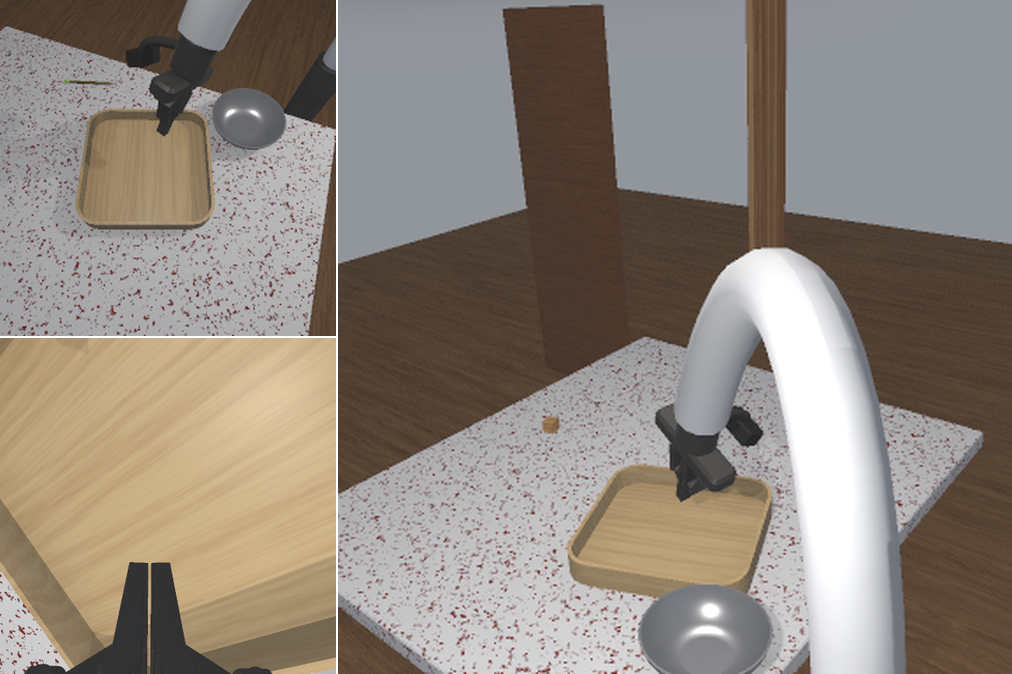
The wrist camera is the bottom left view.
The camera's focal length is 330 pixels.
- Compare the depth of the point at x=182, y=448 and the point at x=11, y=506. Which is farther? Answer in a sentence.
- Of the point at x=182, y=448 and the point at x=11, y=506, the one sitting further away is the point at x=11, y=506.
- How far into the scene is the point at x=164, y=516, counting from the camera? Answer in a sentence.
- The camera is separated from the point at x=164, y=516 by 20.5 centimetres.
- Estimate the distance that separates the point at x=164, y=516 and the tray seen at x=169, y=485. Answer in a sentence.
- The actual distance between the point at x=164, y=516 and the tray seen at x=169, y=485 is close to 2.0 centimetres.
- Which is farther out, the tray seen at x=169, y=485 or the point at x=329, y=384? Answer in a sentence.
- In this photo, of the tray seen at x=169, y=485 and the point at x=329, y=384, the more distant one is the tray seen at x=169, y=485.
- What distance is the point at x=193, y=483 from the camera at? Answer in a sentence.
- The point at x=193, y=483 lies at roughly 19.1 centimetres from the camera.
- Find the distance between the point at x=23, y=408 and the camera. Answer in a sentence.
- The picture puts the point at x=23, y=408 at a depth of 21.4 centimetres.
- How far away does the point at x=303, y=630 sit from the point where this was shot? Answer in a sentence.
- Looking through the camera, the point at x=303, y=630 is about 19.2 centimetres away.
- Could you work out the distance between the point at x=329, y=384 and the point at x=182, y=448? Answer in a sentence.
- Taking depth into account, the point at x=329, y=384 and the point at x=182, y=448 are 7.5 centimetres apart.
